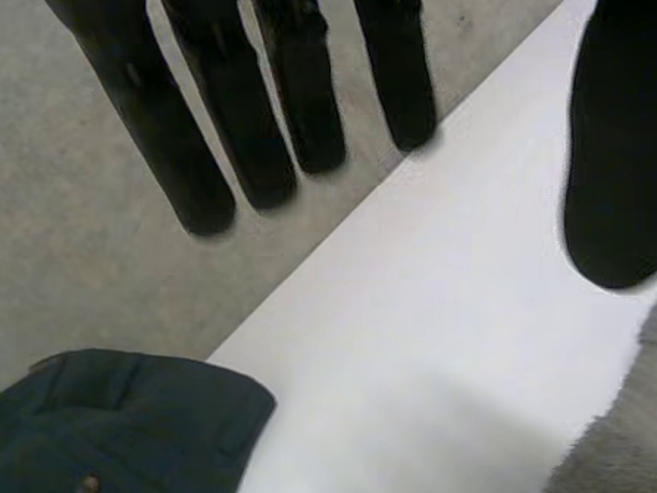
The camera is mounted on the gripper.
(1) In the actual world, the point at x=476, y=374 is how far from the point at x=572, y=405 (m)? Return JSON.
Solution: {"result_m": 0.066}
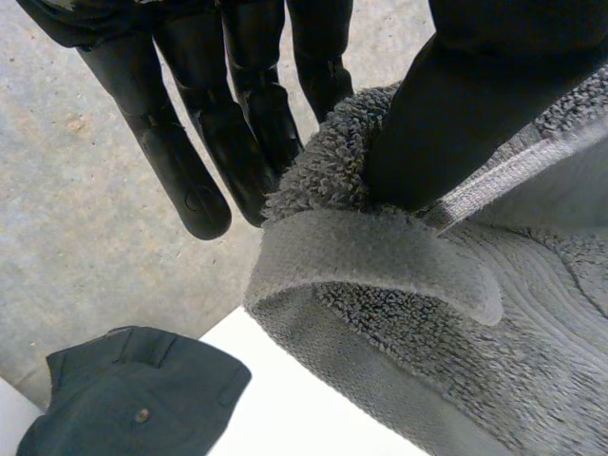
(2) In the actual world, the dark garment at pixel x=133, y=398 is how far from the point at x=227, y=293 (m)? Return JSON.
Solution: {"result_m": 0.280}
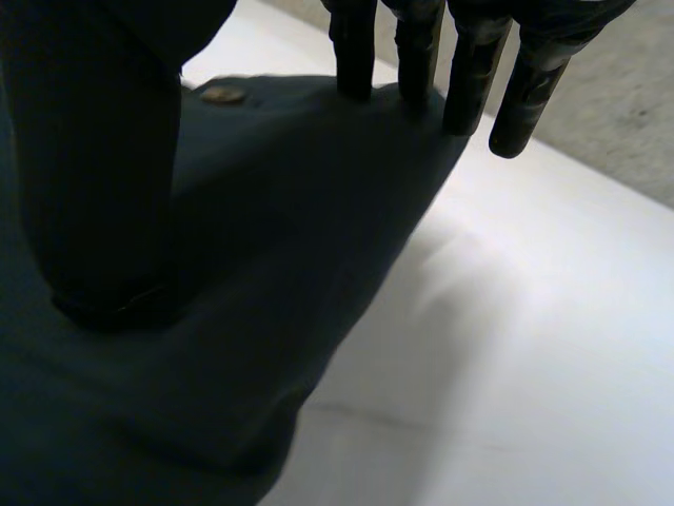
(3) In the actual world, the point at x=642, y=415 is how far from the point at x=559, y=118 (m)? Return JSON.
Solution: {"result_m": 0.439}
